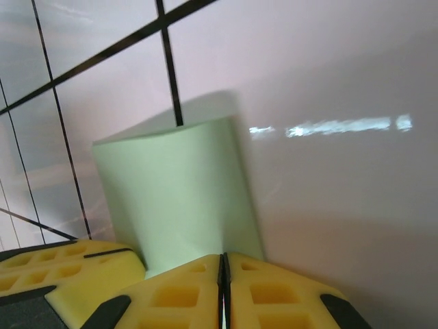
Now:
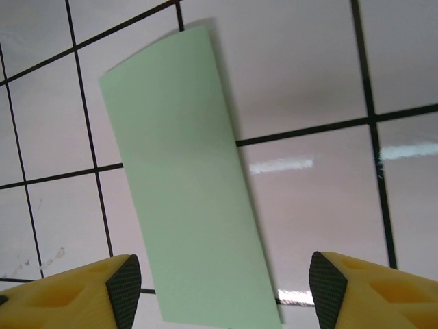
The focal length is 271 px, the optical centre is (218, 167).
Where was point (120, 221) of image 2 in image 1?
hidden
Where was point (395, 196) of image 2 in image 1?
out of view
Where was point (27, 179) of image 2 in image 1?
[40, 222]
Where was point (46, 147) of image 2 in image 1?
[48, 197]
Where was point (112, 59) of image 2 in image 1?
[90, 110]
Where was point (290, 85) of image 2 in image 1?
[395, 267]
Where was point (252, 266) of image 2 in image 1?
out of view
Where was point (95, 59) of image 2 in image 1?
[73, 105]
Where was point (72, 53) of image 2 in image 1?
[51, 90]
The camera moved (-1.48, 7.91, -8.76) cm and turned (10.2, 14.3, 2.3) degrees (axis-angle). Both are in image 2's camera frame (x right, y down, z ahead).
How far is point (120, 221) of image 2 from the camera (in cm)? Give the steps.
In image 1: hidden, so can't triangulate
Estimated depth ≈ 21.6 cm
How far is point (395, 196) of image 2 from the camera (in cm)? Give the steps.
In image 1: out of view, so can't triangulate
Estimated depth ≈ 13.6 cm
